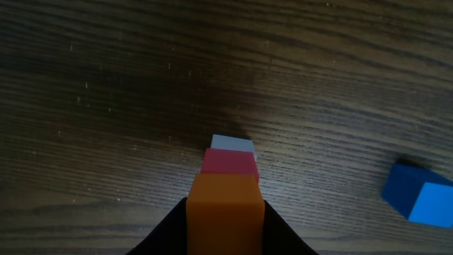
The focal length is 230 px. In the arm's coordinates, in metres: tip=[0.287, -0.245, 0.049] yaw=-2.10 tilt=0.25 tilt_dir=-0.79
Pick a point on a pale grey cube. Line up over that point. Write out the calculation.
Pale grey cube: pixel (232, 144)
Where the gripper would land: (221, 213)
Gap right in the picture ~ 0.006 m
Gap up in the picture ~ 0.015 m
Picture right, in the arm's axes = (cos(yaw), sin(yaw)) = (cos(-2.10), sin(-2.10)) = (-0.505, -0.863)
Picture up, in the arm's axes = (-sin(yaw), cos(yaw)) = (0.863, -0.505)
Move = gap right * picture right + gap up * picture up = 0.006 * (-0.505, -0.863) + 0.015 * (0.863, -0.505) = (0.010, -0.013) m
Goal = tip + move = (0.287, -0.245) + (0.010, -0.013) = (0.297, -0.258) m
Length of the move = sqrt(0.010**2 + (-0.013)**2) = 0.016 m
Already lined up (within 0.02 m)? 0.016 < 0.02, so yes
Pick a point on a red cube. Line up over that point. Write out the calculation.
Red cube: pixel (230, 162)
Where the gripper would land: (221, 213)
Gap right in the picture ~ 0.003 m
Gap up in the picture ~ 0.016 m
Picture right, in the arm's axes = (cos(yaw), sin(yaw)) = (cos(-2.10), sin(-2.10)) = (-0.505, -0.863)
Picture up, in the arm's axes = (-sin(yaw), cos(yaw)) = (0.863, -0.505)
Move = gap right * picture right + gap up * picture up = 0.003 * (-0.505, -0.863) + 0.016 * (0.863, -0.505) = (0.012, -0.011) m
Goal = tip + move = (0.287, -0.245) + (0.012, -0.011) = (0.299, -0.256) m
Length of the move = sqrt(0.012**2 + (-0.011)**2) = 0.016 m
Already lined up (within 0.02 m)? 0.016 < 0.02, so yes
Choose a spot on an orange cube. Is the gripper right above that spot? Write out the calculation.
Orange cube: pixel (226, 211)
Where the gripper would land: (221, 213)
Gap right in the picture ~ 0.001 m
Gap up in the picture ~ 0.012 m
Picture right, in the arm's axes = (cos(yaw), sin(yaw)) = (cos(-2.10), sin(-2.10)) = (-0.505, -0.863)
Picture up, in the arm's axes = (-sin(yaw), cos(yaw)) = (0.863, -0.505)
Move = gap right * picture right + gap up * picture up = 0.001 * (-0.505, -0.863) + 0.012 * (0.863, -0.505) = (0.010, -0.007) m
Goal = tip + move = (0.287, -0.245) + (0.010, -0.007) = (0.297, -0.252) m
Length of the move = sqrt(0.010**2 + (-0.007)**2) = 0.012 m
Lined up (within 0.02 m)? 0.012 < 0.02, so yes
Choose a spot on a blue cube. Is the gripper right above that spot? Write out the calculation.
Blue cube: pixel (419, 196)
Where the gripper would land: (221, 213)
Gap right in the picture ~ 0.112 m
Gap up in the picture ~ -0.012 m, after correcting for the viewing angle (in raw pixels, the point is above the landing spot)
Picture right, in the arm's axes = (cos(yaw), sin(yaw)) = (cos(-2.10), sin(-2.10)) = (-0.505, -0.863)
Picture up, in the arm's axes = (-sin(yaw), cos(yaw)) = (0.863, -0.505)
Move = gap right * picture right + gap up * picture up = 0.112 * (-0.505, -0.863) + (-0.012) * (0.863, -0.505) = (-0.067, -0.091) m
Goal = tip + move = (0.287, -0.245) + (-0.067, -0.091) = (0.220, -0.336) m
Length of the move = sqrt((-0.067)**2 + (-0.091)**2) = 0.113 m
Lined up (within 0.02 m)? 0.113 >= 0.02, so no
